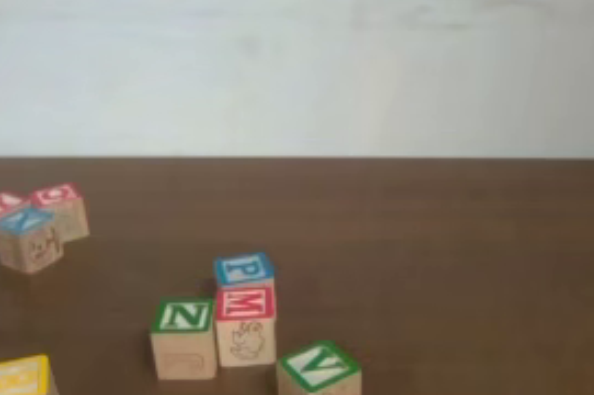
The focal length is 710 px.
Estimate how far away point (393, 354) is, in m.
0.39
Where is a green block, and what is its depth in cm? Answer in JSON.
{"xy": [187, 312], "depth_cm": 37.5}
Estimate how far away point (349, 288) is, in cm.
45.1
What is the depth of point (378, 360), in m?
0.39
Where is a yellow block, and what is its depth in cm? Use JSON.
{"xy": [12, 378], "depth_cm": 33.1}
